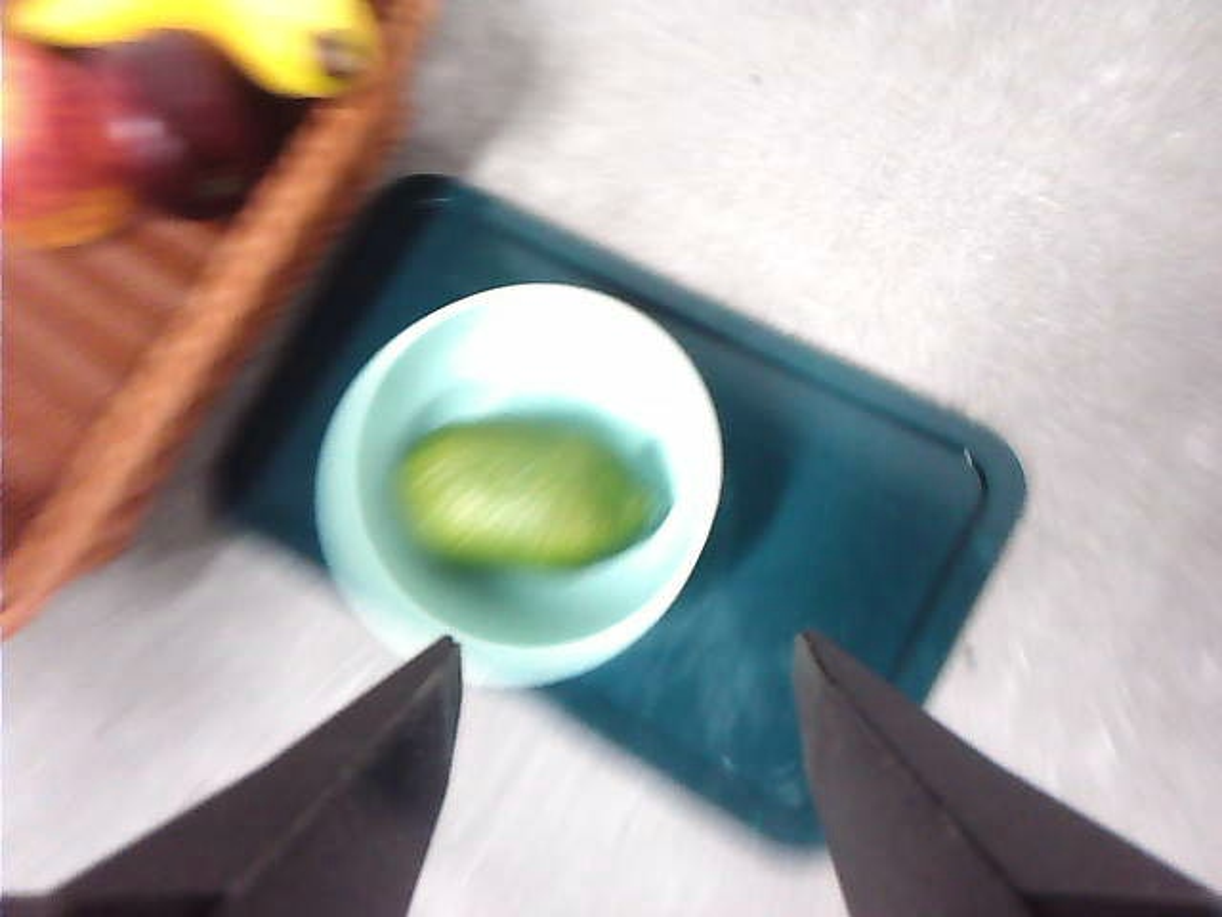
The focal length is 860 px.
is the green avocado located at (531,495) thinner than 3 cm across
No.
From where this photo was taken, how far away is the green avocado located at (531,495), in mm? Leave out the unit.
262
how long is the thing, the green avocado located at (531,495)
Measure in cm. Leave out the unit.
8.7
